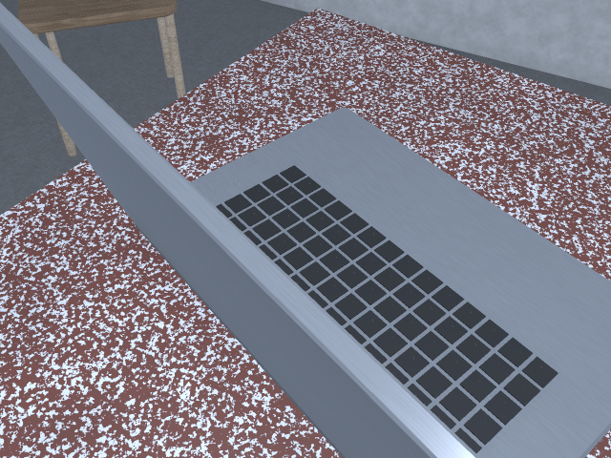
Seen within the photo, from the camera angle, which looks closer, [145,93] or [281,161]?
[281,161]

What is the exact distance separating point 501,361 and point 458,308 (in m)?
0.046

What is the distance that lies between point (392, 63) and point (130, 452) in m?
0.481

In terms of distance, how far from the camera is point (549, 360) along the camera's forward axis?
0.388 meters

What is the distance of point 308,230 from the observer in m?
0.465

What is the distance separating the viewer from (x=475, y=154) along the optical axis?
1.816 feet

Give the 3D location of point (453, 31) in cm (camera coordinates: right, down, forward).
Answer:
(59.9, -79.6, 243.8)

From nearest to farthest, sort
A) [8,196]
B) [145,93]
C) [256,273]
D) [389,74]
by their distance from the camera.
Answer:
[256,273] → [389,74] → [8,196] → [145,93]

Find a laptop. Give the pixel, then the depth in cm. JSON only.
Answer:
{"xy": [377, 271], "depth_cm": 43.9}

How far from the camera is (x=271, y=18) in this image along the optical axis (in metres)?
2.654

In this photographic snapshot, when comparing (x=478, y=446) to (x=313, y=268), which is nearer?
(x=478, y=446)

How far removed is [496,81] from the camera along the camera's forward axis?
63.9cm

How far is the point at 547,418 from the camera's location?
0.360m

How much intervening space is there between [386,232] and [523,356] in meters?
0.136

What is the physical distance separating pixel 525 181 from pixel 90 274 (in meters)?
0.369

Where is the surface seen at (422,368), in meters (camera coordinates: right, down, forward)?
(0.074, 0.088, 0.382)

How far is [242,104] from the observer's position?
1.984 feet

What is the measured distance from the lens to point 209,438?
36.2 centimetres
